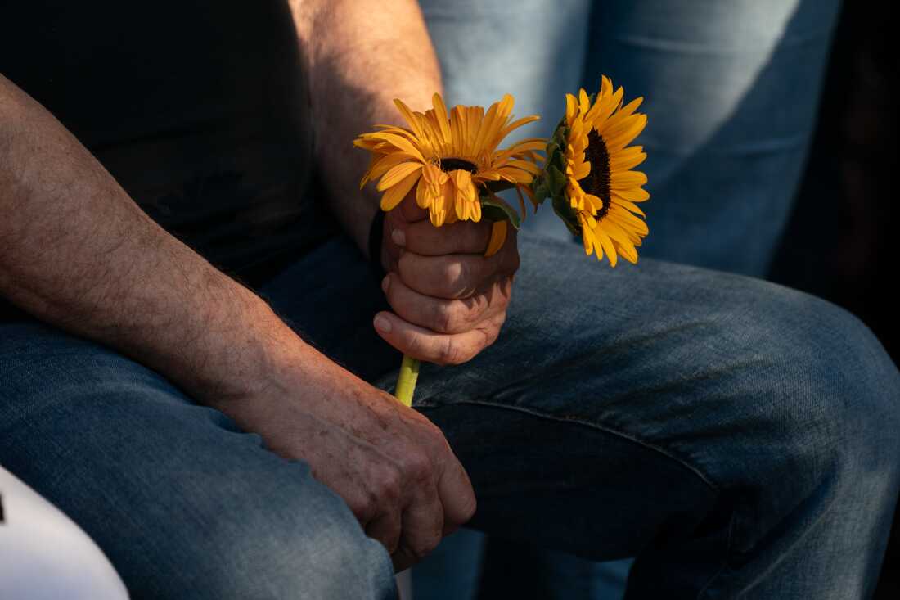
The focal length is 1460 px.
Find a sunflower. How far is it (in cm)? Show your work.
Position in the image: (602, 172)
Endpoints: (602, 78), (613, 266)
Span in pixels = √((613 - 602)² + (266 - 78)²) = 188 px
True span ≈ 11.0 cm
Distance from the camera = focal length · true span / span in pixels = 1460 · 11.0 / 188 = 85.4 cm
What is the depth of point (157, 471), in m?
0.778
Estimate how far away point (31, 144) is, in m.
0.828
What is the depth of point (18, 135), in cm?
82.6
